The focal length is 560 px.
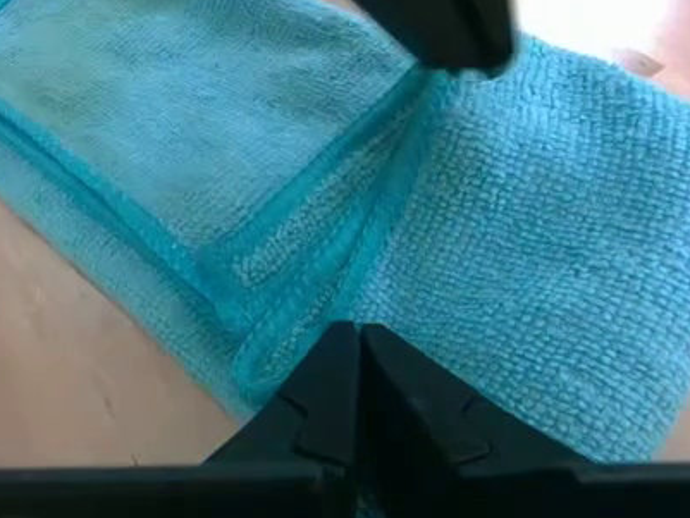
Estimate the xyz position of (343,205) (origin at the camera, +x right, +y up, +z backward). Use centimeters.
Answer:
(-0.1, 1.2, -12.2)

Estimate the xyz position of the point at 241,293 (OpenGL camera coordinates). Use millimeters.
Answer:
(-22, -7, -116)

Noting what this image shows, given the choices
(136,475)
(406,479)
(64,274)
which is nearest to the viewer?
(136,475)

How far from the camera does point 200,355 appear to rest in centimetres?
11.5

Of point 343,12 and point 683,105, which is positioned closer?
point 683,105

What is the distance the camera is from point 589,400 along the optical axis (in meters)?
0.095

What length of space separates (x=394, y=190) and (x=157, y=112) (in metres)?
0.072

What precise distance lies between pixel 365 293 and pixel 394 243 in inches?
0.49

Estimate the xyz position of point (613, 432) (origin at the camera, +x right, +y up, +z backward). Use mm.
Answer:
(43, -28, -92)

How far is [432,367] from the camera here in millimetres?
85

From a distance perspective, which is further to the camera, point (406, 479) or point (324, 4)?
point (324, 4)

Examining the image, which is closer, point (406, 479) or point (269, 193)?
point (406, 479)

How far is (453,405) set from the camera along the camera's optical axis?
0.073 meters

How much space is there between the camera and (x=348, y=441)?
0.063 metres

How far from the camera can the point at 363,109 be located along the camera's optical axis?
0.133 m

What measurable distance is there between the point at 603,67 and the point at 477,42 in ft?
0.204

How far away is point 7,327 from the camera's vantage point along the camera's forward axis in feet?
0.415

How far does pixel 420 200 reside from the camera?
0.118 metres

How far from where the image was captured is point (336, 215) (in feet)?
0.397

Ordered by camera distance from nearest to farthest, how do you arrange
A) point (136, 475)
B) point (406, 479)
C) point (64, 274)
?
point (136, 475), point (406, 479), point (64, 274)

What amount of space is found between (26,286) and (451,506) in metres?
0.115

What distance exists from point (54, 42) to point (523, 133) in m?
0.146

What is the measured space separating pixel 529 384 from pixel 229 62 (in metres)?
0.114
